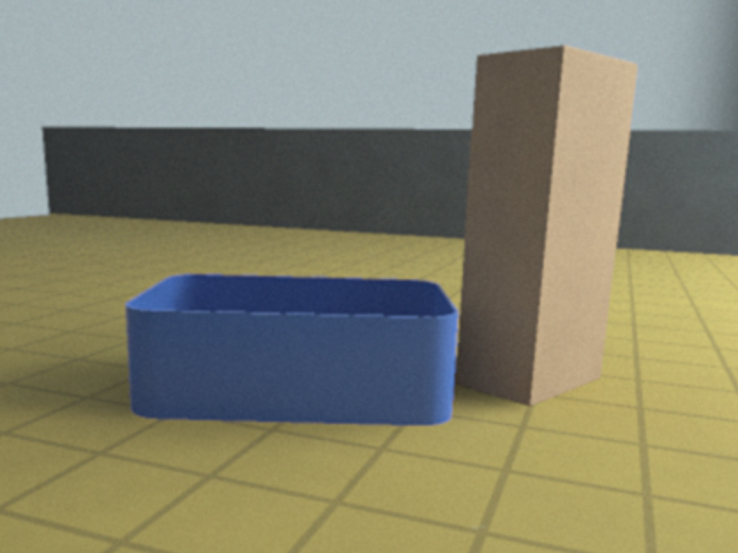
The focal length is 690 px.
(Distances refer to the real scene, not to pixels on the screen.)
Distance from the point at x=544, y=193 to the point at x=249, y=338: 17.1 centimeters
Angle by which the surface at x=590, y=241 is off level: 90 deg
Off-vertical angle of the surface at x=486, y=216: 0 deg
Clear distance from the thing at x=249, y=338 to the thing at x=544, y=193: 0.9 centimeters
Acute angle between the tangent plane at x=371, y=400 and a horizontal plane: 90 deg
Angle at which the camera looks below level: 9 deg
